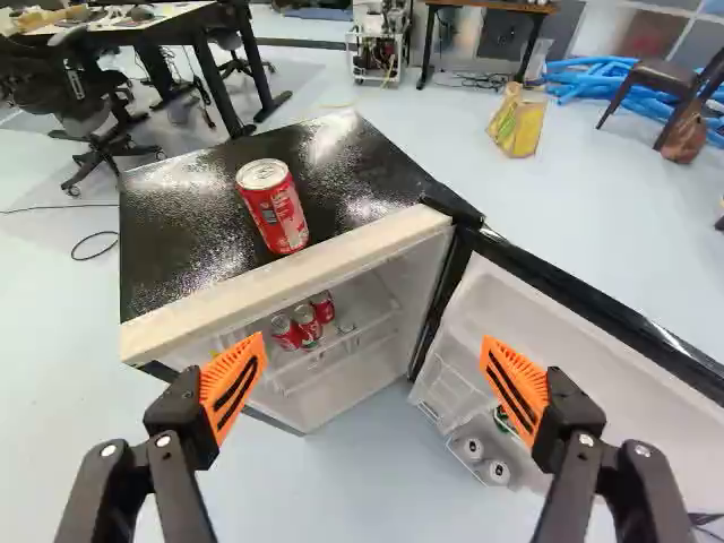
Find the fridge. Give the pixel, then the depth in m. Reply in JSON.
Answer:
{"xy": [182, 232], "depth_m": 0.390}

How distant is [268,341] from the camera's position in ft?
2.168

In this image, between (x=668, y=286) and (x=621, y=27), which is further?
(x=621, y=27)

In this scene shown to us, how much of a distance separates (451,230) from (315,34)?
4.519m

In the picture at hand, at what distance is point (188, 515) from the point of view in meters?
0.080

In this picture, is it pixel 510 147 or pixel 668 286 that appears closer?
pixel 668 286

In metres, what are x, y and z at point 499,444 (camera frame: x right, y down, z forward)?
(0.340, 0.430, 0.718)

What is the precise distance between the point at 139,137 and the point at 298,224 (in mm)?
2743

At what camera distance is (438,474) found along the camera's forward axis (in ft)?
2.875

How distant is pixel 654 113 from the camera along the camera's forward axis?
6.931 feet

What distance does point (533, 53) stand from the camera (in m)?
2.431

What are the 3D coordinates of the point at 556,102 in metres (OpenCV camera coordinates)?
(1.665, -1.643, 2.403)

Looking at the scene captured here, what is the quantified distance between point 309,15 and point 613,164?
15.289ft

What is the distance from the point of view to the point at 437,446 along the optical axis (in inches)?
36.33

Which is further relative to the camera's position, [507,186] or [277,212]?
[507,186]

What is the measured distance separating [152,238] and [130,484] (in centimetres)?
38.7

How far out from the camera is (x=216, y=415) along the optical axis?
123 mm

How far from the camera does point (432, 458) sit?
901 mm
